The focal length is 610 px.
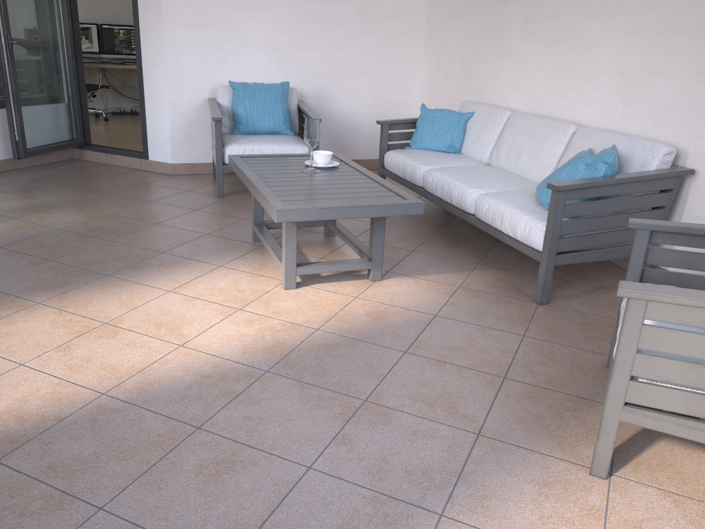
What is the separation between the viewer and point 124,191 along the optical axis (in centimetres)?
465

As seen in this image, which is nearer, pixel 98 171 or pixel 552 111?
pixel 552 111

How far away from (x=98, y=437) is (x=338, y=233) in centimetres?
200

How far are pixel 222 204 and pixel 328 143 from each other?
154cm

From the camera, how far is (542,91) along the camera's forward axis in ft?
13.4

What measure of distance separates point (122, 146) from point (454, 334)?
18.0 feet

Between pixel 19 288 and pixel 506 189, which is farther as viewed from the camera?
pixel 506 189

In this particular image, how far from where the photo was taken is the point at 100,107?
9.24 meters

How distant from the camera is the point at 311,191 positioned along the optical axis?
117 inches

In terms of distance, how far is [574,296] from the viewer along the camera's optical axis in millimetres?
3097

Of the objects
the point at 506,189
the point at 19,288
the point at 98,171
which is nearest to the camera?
the point at 19,288

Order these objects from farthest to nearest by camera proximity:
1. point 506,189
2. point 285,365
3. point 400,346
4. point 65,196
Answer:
1. point 65,196
2. point 506,189
3. point 400,346
4. point 285,365

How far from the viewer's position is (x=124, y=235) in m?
3.66

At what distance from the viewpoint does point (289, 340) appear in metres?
2.51

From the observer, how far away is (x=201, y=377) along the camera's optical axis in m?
2.21

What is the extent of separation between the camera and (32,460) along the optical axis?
175cm

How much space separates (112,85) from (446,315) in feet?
26.6

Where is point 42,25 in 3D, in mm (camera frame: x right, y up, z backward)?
(-2514, 1939, -4948)

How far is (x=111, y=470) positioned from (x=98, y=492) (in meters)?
0.09

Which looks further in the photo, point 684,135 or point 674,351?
point 684,135

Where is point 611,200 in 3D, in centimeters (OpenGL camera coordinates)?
(123, 31, -290)

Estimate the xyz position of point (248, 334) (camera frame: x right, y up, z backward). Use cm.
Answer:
(-43, -29, -254)

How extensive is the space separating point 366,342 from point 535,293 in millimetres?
979
